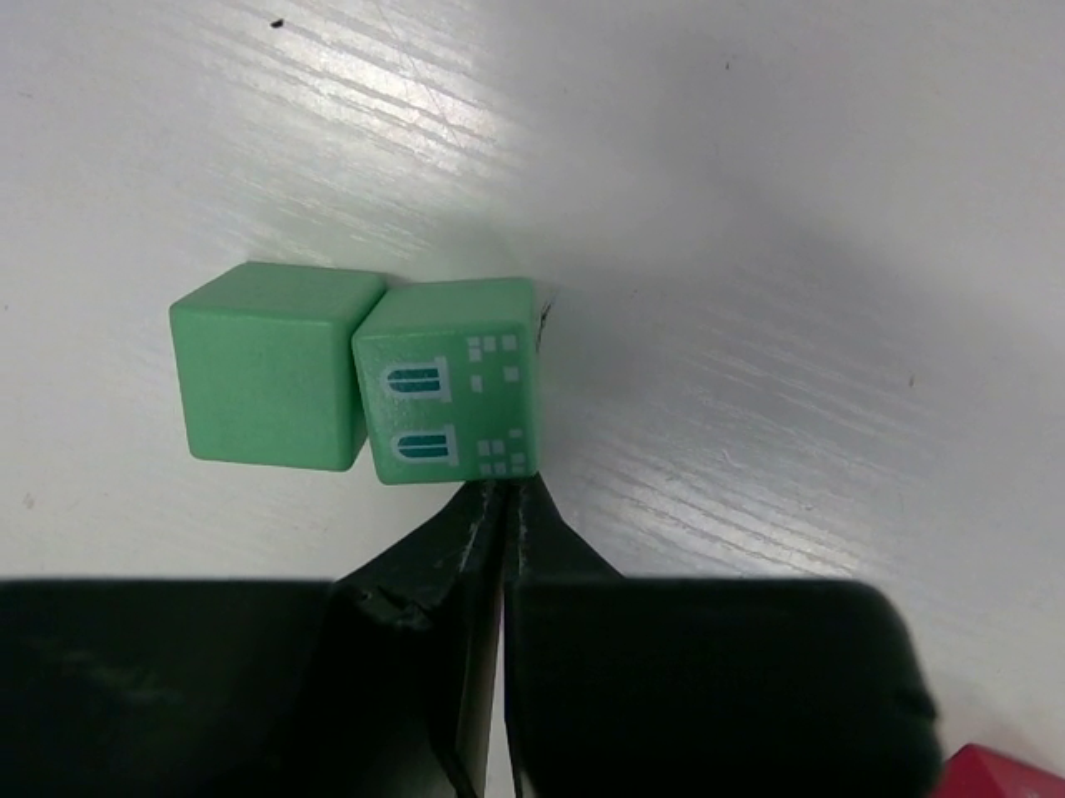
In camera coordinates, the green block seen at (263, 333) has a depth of 4.2 inches.
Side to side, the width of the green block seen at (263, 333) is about 1.2 inches.
